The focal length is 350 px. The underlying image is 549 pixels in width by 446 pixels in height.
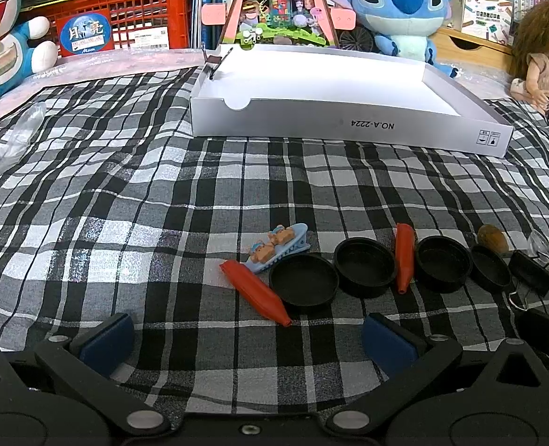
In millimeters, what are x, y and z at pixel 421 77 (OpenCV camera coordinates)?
(217, -212, 451)

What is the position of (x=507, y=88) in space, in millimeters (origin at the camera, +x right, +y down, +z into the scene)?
(452, -259, 528)

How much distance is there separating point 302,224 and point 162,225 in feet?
0.256

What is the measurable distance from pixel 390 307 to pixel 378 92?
30.2 cm

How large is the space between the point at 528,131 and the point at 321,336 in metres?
0.383

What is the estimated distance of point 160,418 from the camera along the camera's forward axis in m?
0.057

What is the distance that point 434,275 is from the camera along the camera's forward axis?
0.165 meters

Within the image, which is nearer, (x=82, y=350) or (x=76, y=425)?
(x=76, y=425)

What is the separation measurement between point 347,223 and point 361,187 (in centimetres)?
3.9

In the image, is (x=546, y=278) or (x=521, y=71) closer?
(x=546, y=278)

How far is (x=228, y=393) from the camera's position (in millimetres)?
127

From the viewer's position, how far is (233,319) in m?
0.151

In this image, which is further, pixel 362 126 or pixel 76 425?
pixel 362 126

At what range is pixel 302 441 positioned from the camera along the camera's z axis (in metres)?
0.053

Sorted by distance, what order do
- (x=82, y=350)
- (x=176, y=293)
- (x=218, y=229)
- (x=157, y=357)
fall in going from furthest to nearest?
(x=218, y=229) > (x=176, y=293) > (x=157, y=357) > (x=82, y=350)

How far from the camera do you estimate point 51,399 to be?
0.180 feet

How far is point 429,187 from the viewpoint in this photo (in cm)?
24.0

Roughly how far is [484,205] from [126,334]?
0.245 m

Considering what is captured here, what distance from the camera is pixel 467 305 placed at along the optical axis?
6.32 inches

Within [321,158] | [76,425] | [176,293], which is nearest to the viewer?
[76,425]

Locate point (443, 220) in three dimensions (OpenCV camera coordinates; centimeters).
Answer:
(11.0, -0.2, 21.1)

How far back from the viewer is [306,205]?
216mm

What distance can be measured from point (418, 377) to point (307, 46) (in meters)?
0.454
